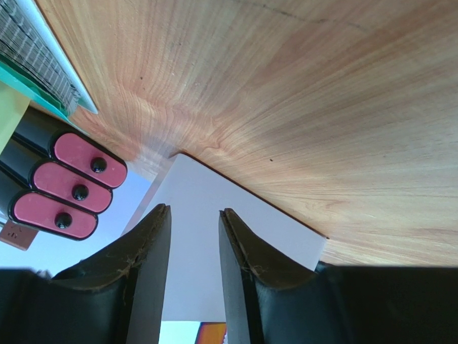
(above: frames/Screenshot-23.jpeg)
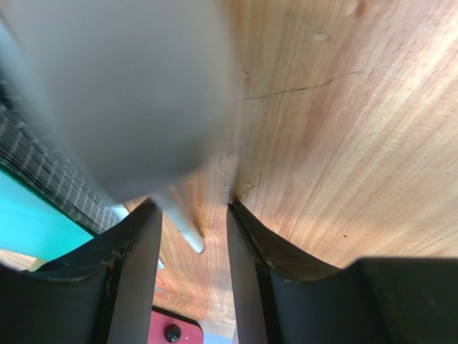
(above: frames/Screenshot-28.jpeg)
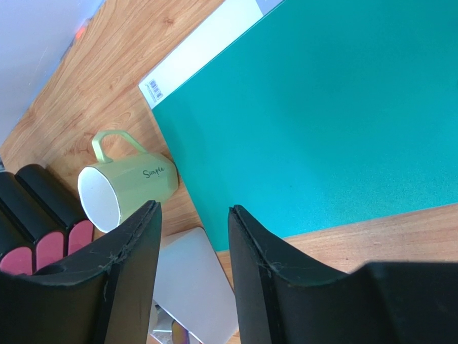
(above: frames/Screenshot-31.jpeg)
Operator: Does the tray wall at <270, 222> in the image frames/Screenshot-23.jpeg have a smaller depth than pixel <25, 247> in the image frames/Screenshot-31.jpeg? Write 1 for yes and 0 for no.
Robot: 1
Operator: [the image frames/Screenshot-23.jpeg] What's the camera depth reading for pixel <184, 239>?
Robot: approx. 238 millimetres
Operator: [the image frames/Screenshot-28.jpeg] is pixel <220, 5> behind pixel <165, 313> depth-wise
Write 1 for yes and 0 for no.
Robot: 0
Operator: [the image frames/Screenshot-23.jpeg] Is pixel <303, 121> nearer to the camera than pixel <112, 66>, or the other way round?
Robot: pixel <303, 121>
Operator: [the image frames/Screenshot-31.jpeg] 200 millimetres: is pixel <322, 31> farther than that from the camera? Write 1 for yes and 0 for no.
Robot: 1
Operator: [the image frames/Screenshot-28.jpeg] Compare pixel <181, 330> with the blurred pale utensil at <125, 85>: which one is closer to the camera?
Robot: the blurred pale utensil at <125, 85>
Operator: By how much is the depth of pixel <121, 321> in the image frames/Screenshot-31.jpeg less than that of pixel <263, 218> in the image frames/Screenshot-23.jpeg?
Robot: 185 millimetres
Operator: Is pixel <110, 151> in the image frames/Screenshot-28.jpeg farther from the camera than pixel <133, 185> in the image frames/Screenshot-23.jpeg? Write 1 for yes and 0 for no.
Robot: 0
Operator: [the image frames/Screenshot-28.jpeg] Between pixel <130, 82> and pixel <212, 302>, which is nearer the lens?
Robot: pixel <130, 82>
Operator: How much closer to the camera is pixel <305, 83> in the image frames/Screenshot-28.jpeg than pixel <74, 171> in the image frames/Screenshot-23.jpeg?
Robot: 478 millimetres
